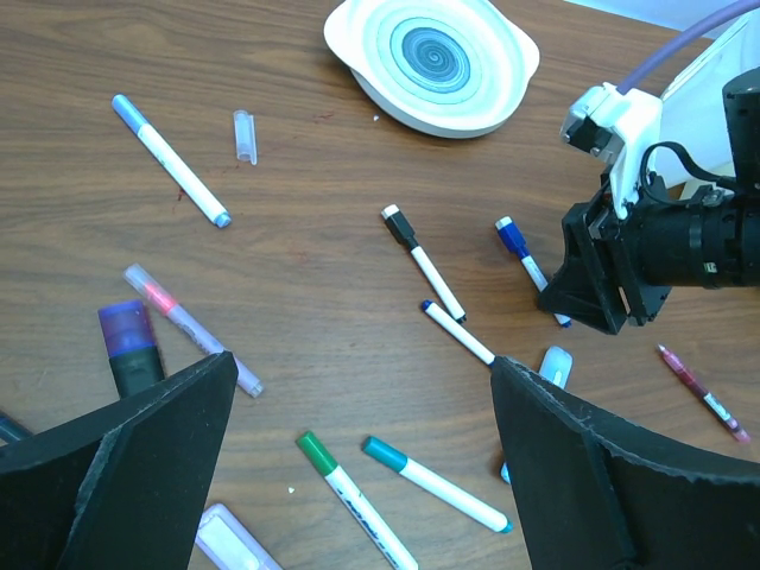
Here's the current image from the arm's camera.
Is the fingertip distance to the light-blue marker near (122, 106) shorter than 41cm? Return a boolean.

True

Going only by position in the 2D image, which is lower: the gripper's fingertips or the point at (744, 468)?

In the 2D image, the point at (744, 468) appears lower than the gripper's fingertips.

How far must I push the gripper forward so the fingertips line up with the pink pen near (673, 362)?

Along the tool axis, the pink pen near (673, 362) sits beyond the tool tip by 15.2cm.

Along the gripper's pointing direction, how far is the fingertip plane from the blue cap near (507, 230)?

The forward distance from the fingertips along the tool axis to the blue cap near (507, 230) is 22.7cm.

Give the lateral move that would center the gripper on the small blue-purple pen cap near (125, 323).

To line the gripper up with the small blue-purple pen cap near (125, 323), it needs to move 15.5cm to the left.

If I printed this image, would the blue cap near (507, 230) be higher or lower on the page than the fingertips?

The blue cap near (507, 230) is higher in the image.

